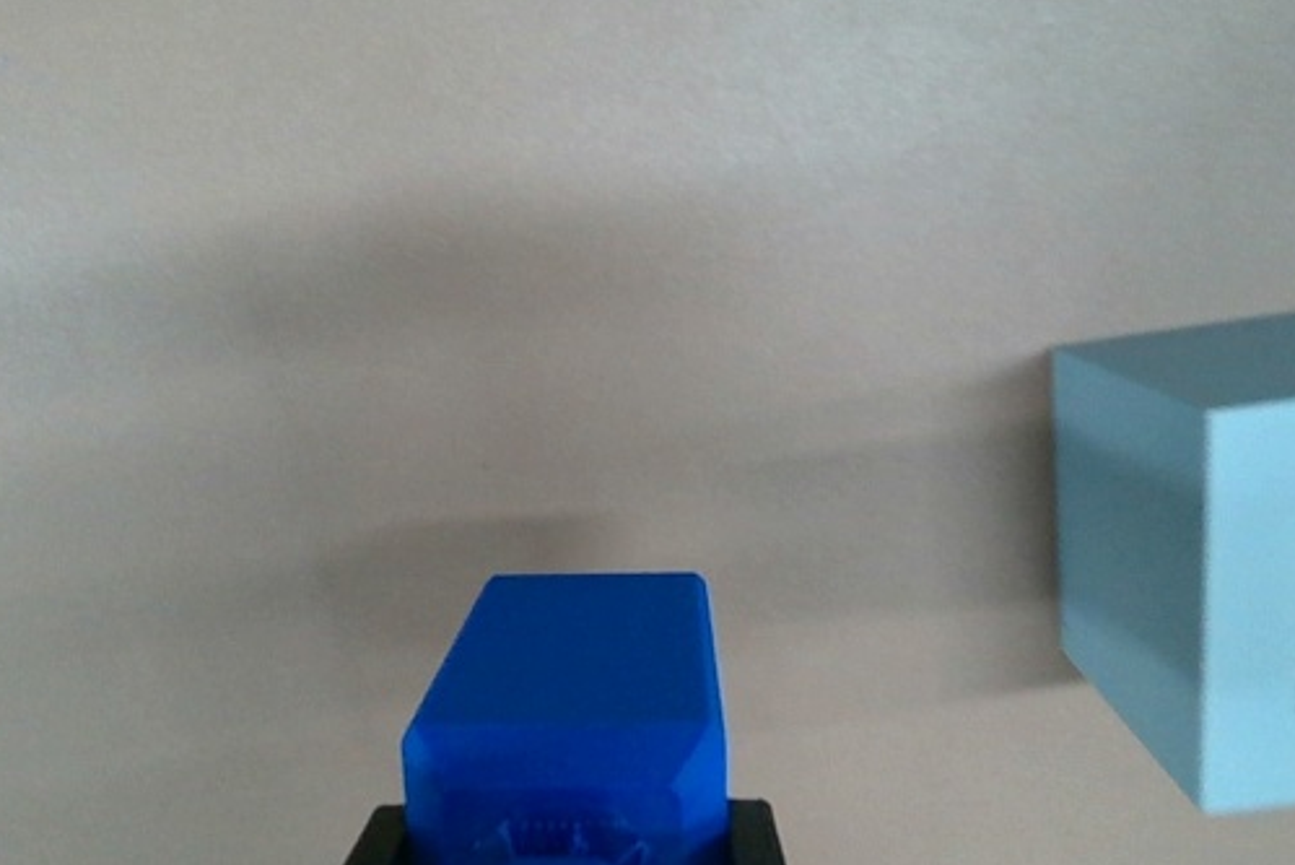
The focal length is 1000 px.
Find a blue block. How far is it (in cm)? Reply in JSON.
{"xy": [1262, 468], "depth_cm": 19.2}
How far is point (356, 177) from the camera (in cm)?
25.3
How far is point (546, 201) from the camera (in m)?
0.26
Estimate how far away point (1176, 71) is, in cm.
24.4
